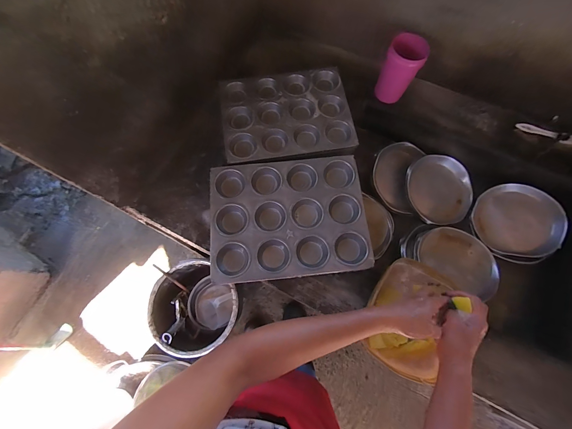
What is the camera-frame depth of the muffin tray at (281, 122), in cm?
65.6
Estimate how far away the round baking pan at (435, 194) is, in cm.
73.4
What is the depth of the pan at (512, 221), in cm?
69.2
